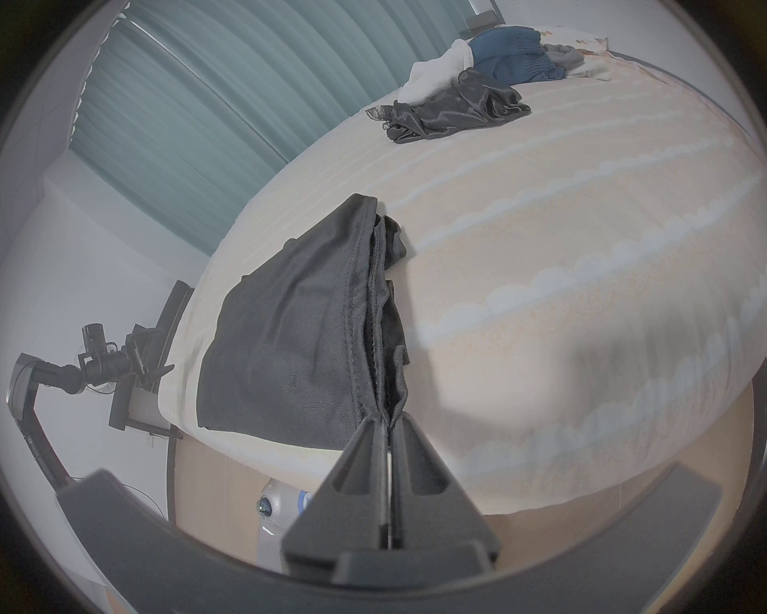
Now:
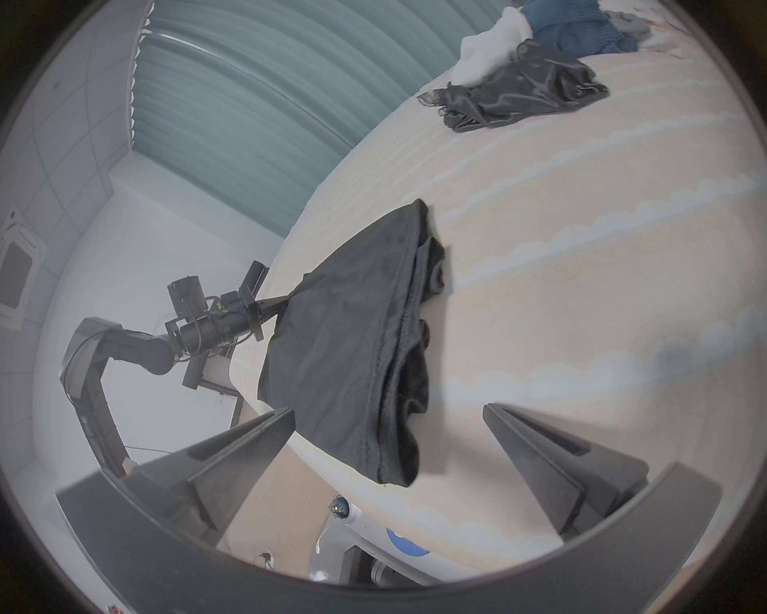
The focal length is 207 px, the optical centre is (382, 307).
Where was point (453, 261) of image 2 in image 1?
[407, 233]
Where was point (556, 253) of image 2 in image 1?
[489, 217]
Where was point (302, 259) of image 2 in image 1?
[237, 266]
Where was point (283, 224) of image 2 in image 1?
[211, 242]
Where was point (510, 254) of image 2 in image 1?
[453, 223]
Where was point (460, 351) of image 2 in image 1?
[424, 297]
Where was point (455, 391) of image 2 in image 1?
[427, 330]
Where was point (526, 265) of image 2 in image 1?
[467, 228]
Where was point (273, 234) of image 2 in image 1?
[200, 252]
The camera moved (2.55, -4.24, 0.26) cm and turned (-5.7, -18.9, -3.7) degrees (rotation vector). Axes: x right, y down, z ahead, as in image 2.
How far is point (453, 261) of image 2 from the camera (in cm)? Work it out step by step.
Match in image 1: (407, 233)
Lens distortion: small
With the camera's turn undone = (407, 233) rotated by (5.7, 18.9, 3.7) degrees = (492, 203)
Disparity in y = 203 − 261 = -58 px
Pixels from centre = 203 − 307 = -104 px
Depth = (focal length × move down − pixels from centre × move ahead) ÷ disparity = (207 × (-4.24) − (-104) × 0.26) ÷ (-58) = (-877.68 − (-27.04)) ÷ (-58) = -850.64 ÷ (-58) = 14.7 cm
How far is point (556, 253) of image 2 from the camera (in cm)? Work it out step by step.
Match in image 1: (489, 217)
Lens distortion: too large to triangulate
Depth by eye ≈ 9.5 cm
